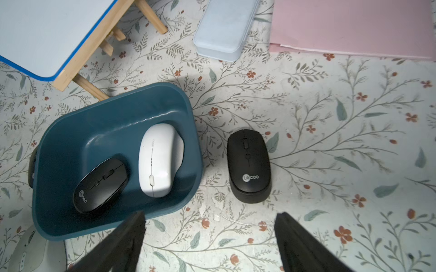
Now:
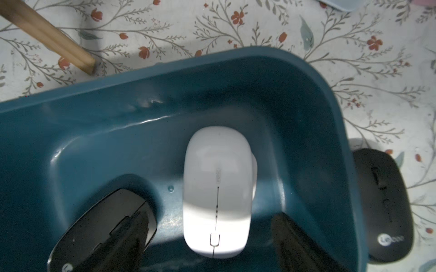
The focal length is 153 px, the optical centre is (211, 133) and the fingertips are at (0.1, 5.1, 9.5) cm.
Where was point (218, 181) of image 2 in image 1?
[152, 145]
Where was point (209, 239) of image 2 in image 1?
[149, 181]
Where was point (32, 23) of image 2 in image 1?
[89, 87]
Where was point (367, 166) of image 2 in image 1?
[240, 138]
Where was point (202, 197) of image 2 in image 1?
[145, 155]
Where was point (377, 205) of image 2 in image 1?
[242, 157]
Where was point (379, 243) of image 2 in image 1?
[243, 180]
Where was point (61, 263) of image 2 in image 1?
[79, 189]
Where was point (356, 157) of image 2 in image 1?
[236, 134]
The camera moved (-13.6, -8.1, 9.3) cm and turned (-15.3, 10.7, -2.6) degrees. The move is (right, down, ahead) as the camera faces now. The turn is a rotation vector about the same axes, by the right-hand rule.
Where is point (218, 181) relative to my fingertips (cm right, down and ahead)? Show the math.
Same point in image 1: (152, 145)
Lens distortion: small
Without the rotation = (152, 145) rotated by (15.3, -10.7, 2.6) degrees = (115, 99)
Shift in x = 115 - 218 = -103 px
Pixels from centre = 115 - 211 = -96 px
Depth = (focal length * move right - pixels from centre * move ahead) / shift = (153 * (-13.6) - (-96) * 9.3) / (-103) = (-2080.8 - (-892.8)) / (-103) = -1188 / (-103) = 11.5 cm
Right of the camera: about 0.6 cm
Down from the camera: about 3.4 cm
From the fingertips = (right, down, depth) - fingertips = (0.6, 3.4, 11.5) - (0.1, 5.1, 9.5) = (0.5, -1.7, 2.0) cm
Would the fingertips close on that exact spot? no
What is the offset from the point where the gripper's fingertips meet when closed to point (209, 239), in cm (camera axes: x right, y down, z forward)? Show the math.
Same point in image 1: (149, 181)
Lens distortion: small
Without the rotation = (149, 181) rotated by (15.3, -10.7, 2.6) degrees = (115, 137)
Shift in y = 137 - 239 = -102 px
Pixels from centre = 137 - 133 = 4 px
Depth = (focal length * move down - pixels from centre * move ahead) / shift = (153 * (-8.1) - 4 * 9.3) / (-102) = (-1239.3 - 37.2) / (-102) = -1276.5 / (-102) = 12.5 cm
Right of the camera: about -0.1 cm
Down from the camera: about 8.2 cm
From the fingertips = (right, down, depth) - fingertips = (-0.1, 8.2, 12.5) - (0.1, 5.1, 9.5) = (-0.2, 3.1, 3.0) cm
Would the fingertips close on that exact spot? no
